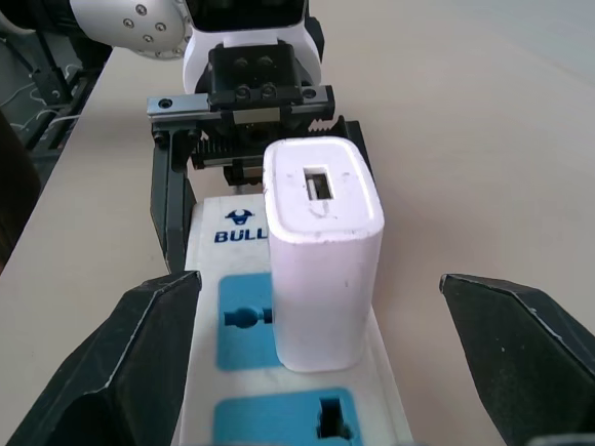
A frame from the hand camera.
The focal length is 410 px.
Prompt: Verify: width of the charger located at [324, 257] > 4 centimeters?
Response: no

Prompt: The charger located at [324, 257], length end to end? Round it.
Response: approx. 6 centimeters

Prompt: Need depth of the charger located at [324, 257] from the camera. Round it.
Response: approx. 9 centimeters

